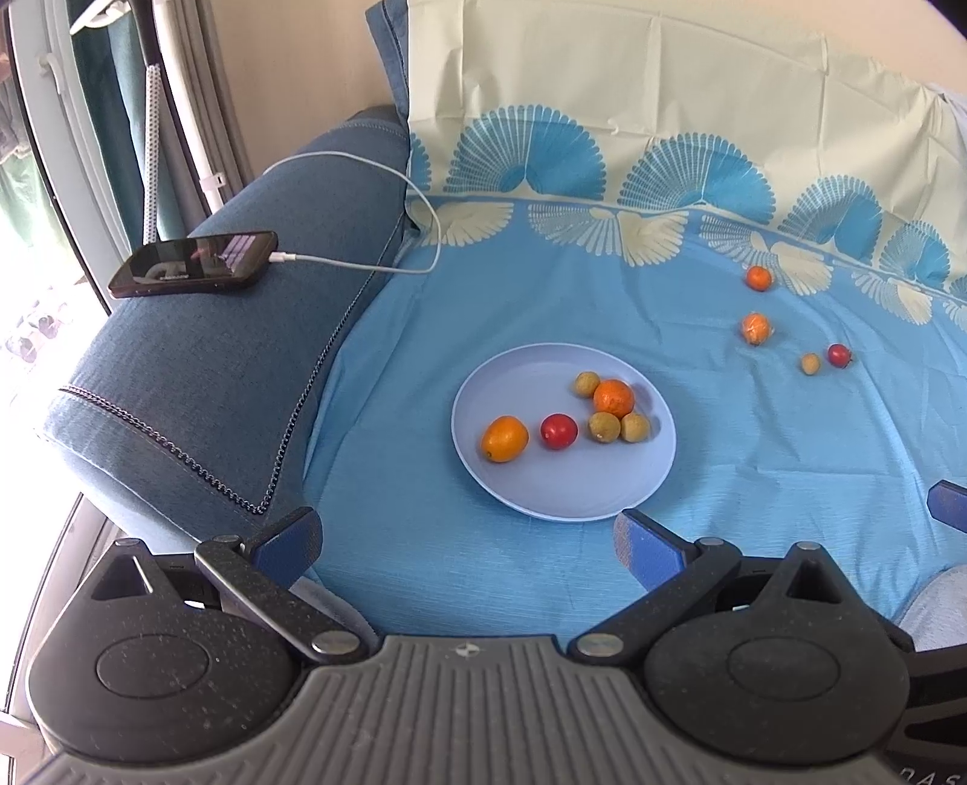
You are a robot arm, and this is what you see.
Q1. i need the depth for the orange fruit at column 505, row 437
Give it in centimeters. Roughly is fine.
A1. Seen from the camera, the orange fruit at column 505, row 437 lies at a depth of 37 cm.

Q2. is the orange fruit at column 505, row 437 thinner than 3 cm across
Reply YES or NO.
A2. NO.

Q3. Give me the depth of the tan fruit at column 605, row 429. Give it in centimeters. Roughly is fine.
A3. The tan fruit at column 605, row 429 lies at roughly 38 cm from the camera.

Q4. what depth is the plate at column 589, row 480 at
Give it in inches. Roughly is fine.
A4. The plate at column 589, row 480 appears at a camera distance of 14 in.

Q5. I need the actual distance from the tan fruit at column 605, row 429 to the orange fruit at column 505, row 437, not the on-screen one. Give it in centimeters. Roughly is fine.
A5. The distance of the tan fruit at column 605, row 429 from the orange fruit at column 505, row 437 is about 9 cm.

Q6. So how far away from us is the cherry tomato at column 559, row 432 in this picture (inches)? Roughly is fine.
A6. In camera coordinates, the cherry tomato at column 559, row 432 has a depth of 15 in.

